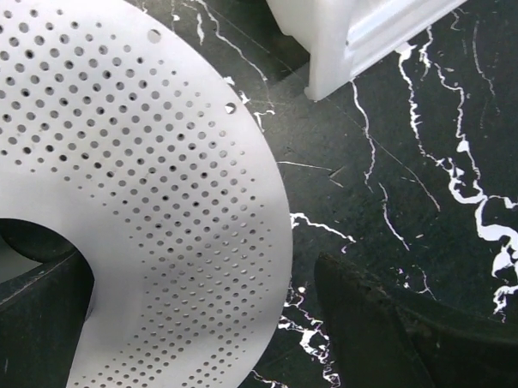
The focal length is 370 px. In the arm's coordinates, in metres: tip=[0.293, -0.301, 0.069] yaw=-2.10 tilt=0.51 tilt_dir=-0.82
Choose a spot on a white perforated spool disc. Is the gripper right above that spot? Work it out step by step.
White perforated spool disc: at (44, 113)
Going straight down, the gripper lands at: (201, 253)
Gap right in the picture ~ -0.048 m
Gap up in the picture ~ 0.058 m
Picture right, in the arm's axes = (cos(yaw), sin(yaw)) = (cos(-2.10), sin(-2.10)) = (-0.505, -0.863)
Picture up, in the arm's axes = (-sin(yaw), cos(yaw)) = (0.863, -0.505)
Move = gap right * picture right + gap up * picture up = -0.048 * (-0.505, -0.863) + 0.058 * (0.863, -0.505) = (0.074, 0.012) m
Goal = tip + move = (0.293, -0.301) + (0.074, 0.012) = (0.367, -0.289) m
Length of the move = sqrt(0.074**2 + 0.012**2) = 0.075 m
Lined up (within 0.02 m)? 0.075 >= 0.02, so no
